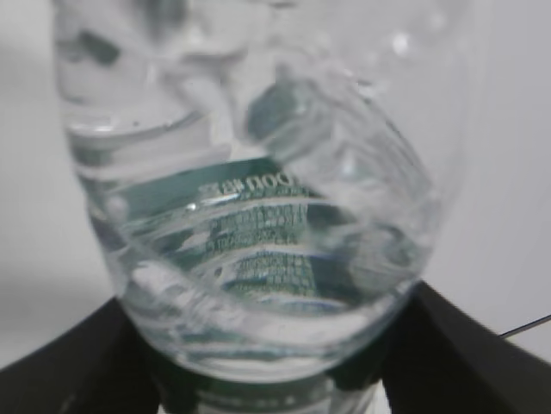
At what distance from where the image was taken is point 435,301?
0.090 meters

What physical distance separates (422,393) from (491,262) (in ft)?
0.996

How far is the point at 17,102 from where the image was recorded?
208mm

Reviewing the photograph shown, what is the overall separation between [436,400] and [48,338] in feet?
0.459

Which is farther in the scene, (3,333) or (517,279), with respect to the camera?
(517,279)

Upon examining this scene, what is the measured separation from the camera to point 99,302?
0.182m

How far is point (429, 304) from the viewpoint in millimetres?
88

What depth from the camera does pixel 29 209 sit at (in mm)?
180

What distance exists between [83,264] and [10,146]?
63 millimetres

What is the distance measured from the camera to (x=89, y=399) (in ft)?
0.208

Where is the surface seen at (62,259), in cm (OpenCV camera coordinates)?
(-9.1, 2.9, 17.9)

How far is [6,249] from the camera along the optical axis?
0.163 m

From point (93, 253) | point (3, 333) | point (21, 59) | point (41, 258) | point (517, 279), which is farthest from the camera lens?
point (517, 279)

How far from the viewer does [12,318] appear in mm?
151

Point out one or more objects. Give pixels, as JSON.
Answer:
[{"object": "bottle", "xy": [259, 216]}]

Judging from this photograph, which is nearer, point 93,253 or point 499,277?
point 93,253

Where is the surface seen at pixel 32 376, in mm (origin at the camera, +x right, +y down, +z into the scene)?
(-38, 28, 65)
